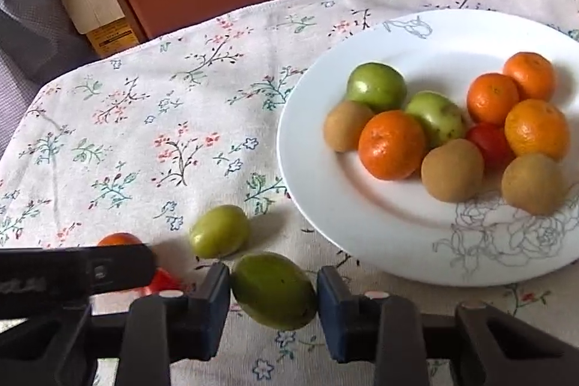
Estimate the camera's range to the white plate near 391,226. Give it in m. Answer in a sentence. Measured from the camera, the white plate near 391,226 is 0.195 metres away.
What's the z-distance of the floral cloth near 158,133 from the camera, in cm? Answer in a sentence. The floral cloth near 158,133 has a depth from the camera of 31.5 centimetres.
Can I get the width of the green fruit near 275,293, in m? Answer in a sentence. Measured across, the green fruit near 275,293 comes to 0.029 metres.
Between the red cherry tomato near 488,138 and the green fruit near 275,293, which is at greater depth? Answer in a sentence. Measured from the camera, the farther of the red cherry tomato near 488,138 and the green fruit near 275,293 is the red cherry tomato.
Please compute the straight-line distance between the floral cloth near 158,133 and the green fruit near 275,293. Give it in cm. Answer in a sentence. A string stretched from the floral cloth near 158,133 to the green fruit near 275,293 would measure 21.0 centimetres.
